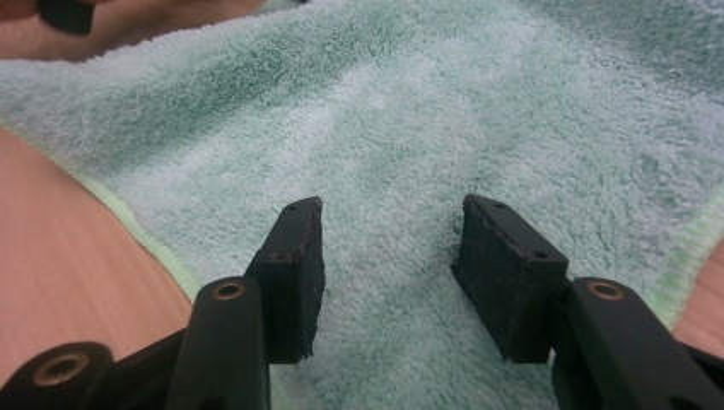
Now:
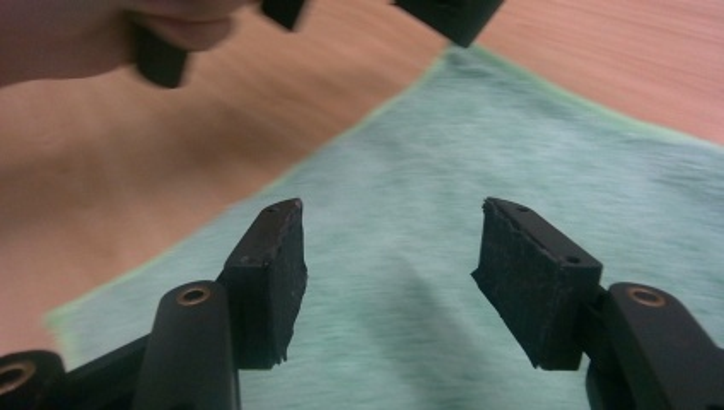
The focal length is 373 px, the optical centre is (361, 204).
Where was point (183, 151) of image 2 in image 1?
[140, 36]
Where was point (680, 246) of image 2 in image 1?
[554, 32]
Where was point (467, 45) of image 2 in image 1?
moved
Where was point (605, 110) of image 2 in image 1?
out of view
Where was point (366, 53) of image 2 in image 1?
out of view
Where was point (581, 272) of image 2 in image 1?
on the gripper
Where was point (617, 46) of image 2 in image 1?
out of view
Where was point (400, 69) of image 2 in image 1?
out of view
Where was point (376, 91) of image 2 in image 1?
out of view
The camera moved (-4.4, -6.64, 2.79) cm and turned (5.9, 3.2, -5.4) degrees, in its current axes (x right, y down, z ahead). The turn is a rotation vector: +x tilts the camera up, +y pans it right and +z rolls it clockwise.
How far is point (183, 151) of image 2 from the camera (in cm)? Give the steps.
In image 1: (140, 36)
Lens distortion: small
With the camera's turn undone = (140, 36) rotated by (-5.9, -3.2, 5.4) degrees = (136, 55)
Disparity in y = 55 - 151 = -96 px
Pixels from centre = 55 - 204 = -149 px
Depth = (focal length × move down - pixels from centre × move ahead) / disparity = (373 × (-6.64) - (-149) × 2.79) / (-96) = (-2476.72 - (-415.71)) / (-96) = -2061.01 / (-96) = 21.5 cm
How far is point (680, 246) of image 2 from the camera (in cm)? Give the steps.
In image 1: (554, 32)
Lens distortion: small
With the camera's turn undone = (554, 32) rotated by (-5.9, -3.2, 5.4) degrees = (534, 97)
Disparity in y = 97 - 246 = -149 px
Pixels from centre = 97 - 204 = -107 px
Depth = (focal length × move down - pixels from centre × move ahead) / disparity = (373 × (-6.64) - (-107) × 2.79) / (-149) = (-2476.72 - (-298.53)) / (-149) = -2178.19 / (-149) = 14.6 cm
